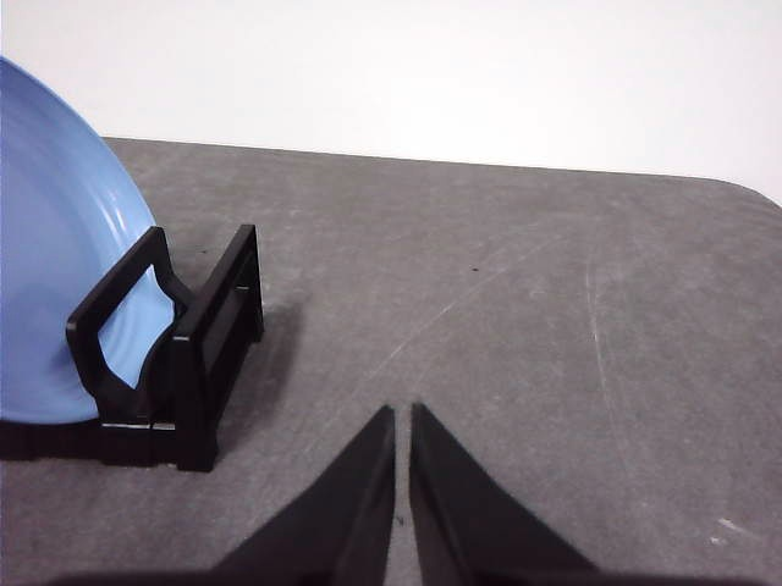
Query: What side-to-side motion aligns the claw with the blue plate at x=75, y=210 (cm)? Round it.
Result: Roughly 19 centimetres left for the blue plate at x=75, y=210.
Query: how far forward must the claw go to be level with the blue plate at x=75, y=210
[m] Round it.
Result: Approx. 0.22 metres.
